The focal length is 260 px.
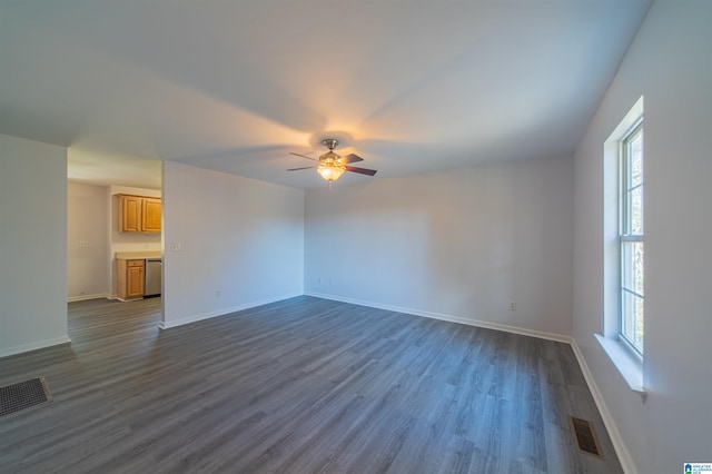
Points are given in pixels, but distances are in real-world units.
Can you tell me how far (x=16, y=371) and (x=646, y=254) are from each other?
539 cm

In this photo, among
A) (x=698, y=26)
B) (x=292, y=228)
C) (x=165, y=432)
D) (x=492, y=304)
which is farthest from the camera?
(x=292, y=228)

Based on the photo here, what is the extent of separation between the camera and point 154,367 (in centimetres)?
277

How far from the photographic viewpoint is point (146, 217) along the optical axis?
620cm

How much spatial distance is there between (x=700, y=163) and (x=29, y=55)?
11.6 feet

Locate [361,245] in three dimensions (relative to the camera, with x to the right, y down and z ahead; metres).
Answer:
(0.11, 0.18, 5.43)

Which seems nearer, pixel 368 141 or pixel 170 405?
pixel 170 405

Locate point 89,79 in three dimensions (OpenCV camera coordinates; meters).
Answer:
(-1.94, -1.14, 1.88)

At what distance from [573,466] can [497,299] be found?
101 inches

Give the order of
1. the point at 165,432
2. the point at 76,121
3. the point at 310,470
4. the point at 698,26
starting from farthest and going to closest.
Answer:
the point at 76,121 → the point at 165,432 → the point at 310,470 → the point at 698,26

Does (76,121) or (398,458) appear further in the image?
(76,121)

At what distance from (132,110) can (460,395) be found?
392 centimetres

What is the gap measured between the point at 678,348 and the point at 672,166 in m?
0.80

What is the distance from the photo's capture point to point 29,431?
73.3 inches

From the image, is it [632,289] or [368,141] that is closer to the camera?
[632,289]

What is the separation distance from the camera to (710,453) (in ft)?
2.95

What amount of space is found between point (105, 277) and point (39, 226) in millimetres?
3520

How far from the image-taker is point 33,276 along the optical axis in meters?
3.17

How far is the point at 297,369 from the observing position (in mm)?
2758

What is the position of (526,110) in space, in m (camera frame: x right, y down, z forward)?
(1.54, -1.14, 2.33)

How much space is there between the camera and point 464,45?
1.53 metres

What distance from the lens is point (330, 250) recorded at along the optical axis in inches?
231

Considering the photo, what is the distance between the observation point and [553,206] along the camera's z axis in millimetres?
3592
